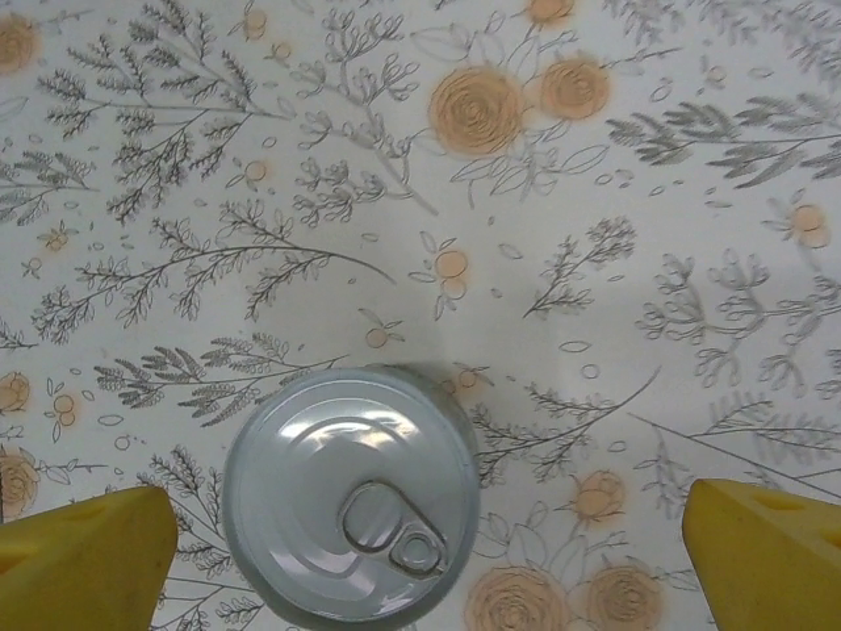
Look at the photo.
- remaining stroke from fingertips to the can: 0.042m
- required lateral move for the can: Left
